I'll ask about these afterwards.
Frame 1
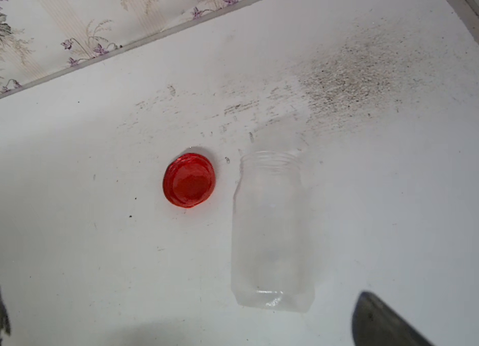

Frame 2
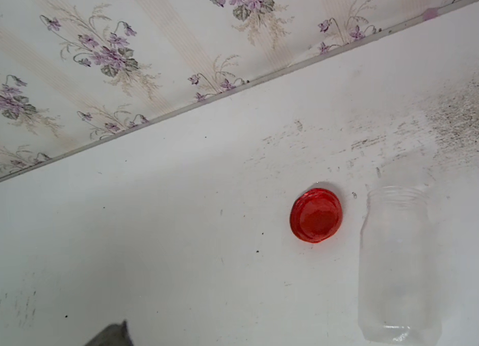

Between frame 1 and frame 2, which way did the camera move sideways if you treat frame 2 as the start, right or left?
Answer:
Right
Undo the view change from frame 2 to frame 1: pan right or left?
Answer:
Left
